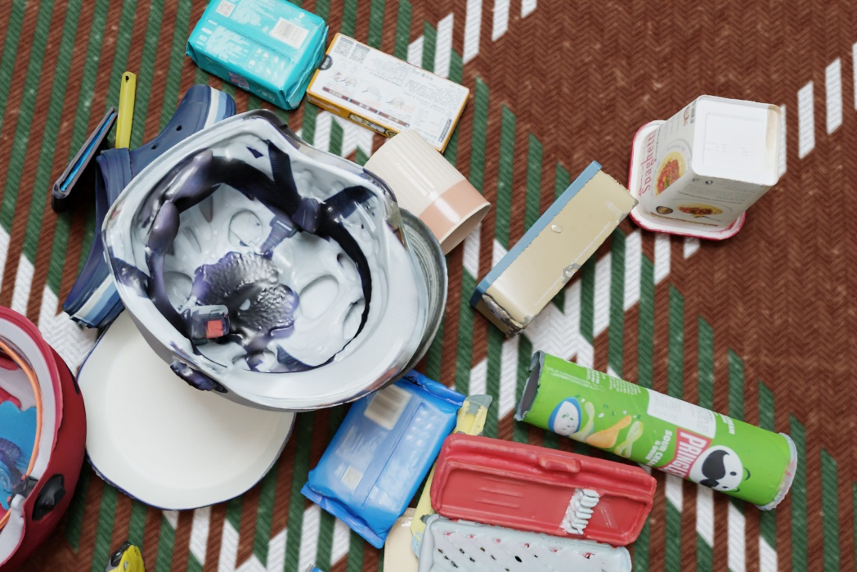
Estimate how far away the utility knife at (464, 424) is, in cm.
69.6
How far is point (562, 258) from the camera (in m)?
0.680
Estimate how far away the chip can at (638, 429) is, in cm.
68.7
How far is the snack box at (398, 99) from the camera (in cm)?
77.2
